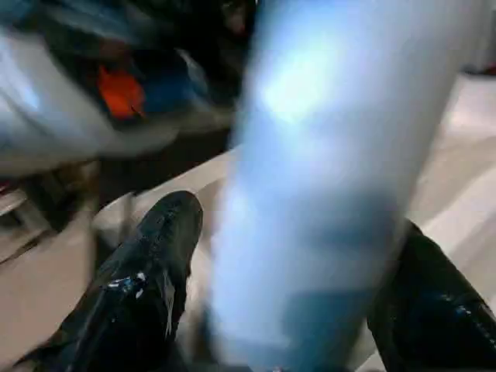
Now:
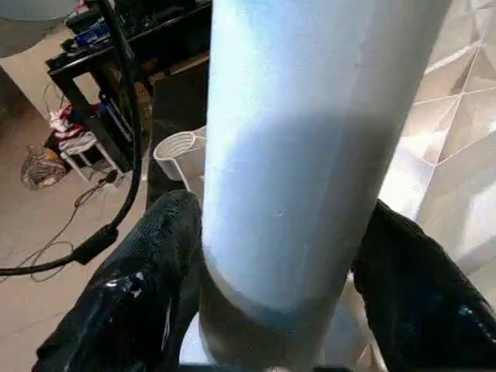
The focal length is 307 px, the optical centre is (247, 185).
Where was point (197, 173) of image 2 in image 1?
hidden
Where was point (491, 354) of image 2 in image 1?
on the gripper
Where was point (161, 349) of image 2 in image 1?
on the gripper
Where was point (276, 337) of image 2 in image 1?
out of view
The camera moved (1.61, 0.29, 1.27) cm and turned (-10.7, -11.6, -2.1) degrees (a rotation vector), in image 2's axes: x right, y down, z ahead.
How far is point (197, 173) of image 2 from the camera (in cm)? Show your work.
Match in image 1: hidden, so can't triangulate
Depth by eye ~ 34.2 cm
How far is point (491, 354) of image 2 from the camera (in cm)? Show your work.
Match in image 1: it moves with the camera, so can't triangulate
Depth by eye ~ 5.3 cm
